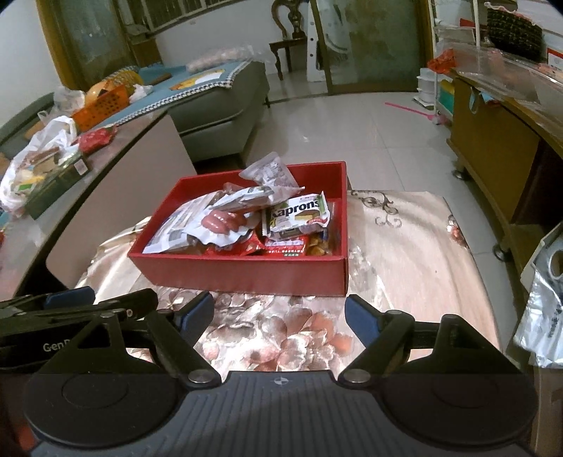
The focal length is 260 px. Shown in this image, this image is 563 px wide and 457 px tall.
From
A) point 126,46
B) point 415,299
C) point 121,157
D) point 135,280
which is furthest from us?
point 126,46

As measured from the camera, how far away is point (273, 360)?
251mm

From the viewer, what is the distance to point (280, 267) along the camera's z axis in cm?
26.3

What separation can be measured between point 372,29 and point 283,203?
66.57 inches

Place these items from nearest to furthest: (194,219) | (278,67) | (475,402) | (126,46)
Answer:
1. (475,402)
2. (194,219)
3. (126,46)
4. (278,67)

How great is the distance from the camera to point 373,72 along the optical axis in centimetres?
144.2

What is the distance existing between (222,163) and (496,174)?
1.01m

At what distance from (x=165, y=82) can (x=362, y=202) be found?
1.45 metres

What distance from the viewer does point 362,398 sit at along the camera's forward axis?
0.05 metres

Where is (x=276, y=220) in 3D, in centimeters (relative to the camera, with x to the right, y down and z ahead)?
(-0.6, -2.1, 31.6)

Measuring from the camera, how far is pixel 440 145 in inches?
36.33

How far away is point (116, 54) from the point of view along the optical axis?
1.42 meters

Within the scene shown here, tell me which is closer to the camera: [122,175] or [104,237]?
[104,237]

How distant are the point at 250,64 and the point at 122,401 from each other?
1234 millimetres

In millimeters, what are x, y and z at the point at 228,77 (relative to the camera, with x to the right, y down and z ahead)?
(-171, -526, 733)

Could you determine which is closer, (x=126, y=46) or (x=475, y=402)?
(x=475, y=402)

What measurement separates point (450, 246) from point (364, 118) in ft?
3.71

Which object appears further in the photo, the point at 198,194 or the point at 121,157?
the point at 121,157

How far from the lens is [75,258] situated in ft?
1.23

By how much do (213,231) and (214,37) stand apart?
3.07 metres

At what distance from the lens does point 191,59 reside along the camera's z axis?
2474mm

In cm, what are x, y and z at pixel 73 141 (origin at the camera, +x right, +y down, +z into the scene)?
(-63.4, -29.6, 57.2)

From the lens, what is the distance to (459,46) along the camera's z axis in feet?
1.36
